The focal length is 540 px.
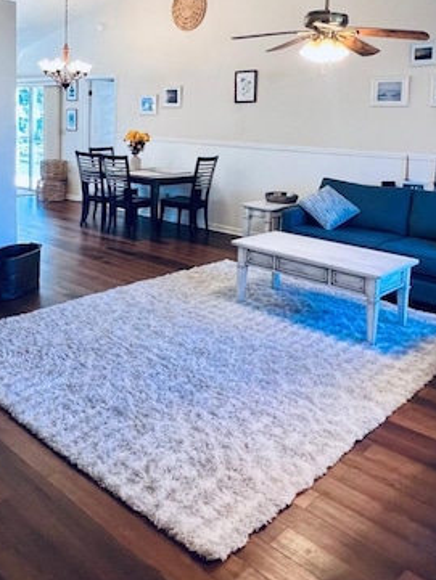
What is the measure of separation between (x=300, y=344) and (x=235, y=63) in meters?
4.35

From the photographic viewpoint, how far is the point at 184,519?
228cm

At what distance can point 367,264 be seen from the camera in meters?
4.00

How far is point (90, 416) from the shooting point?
9.43ft

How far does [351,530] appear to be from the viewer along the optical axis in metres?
2.35

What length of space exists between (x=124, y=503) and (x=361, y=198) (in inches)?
157

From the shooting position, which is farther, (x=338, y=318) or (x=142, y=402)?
(x=338, y=318)

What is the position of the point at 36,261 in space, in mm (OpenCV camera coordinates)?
(-1589, -288, 4606)

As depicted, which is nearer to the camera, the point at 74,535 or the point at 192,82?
the point at 74,535

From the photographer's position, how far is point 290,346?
3.83 meters

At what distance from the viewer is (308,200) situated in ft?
17.8

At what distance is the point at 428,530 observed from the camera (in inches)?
93.8

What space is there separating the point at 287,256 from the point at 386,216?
1.66 metres

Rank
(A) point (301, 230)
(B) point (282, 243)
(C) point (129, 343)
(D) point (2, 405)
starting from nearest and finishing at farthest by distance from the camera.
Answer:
(D) point (2, 405)
(C) point (129, 343)
(B) point (282, 243)
(A) point (301, 230)

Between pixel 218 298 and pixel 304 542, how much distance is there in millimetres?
2565

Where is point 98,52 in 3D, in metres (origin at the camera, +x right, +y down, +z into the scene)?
(-1.91, -3.85, 7.96)

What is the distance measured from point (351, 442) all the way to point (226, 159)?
4.94m

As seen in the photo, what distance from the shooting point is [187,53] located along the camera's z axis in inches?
279

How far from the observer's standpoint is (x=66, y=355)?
3.48 meters

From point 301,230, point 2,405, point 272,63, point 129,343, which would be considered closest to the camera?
point 2,405

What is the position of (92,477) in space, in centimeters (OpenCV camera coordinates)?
(-55, 75, 247)

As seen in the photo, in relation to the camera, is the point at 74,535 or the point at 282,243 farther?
the point at 282,243

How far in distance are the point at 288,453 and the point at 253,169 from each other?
15.7 feet
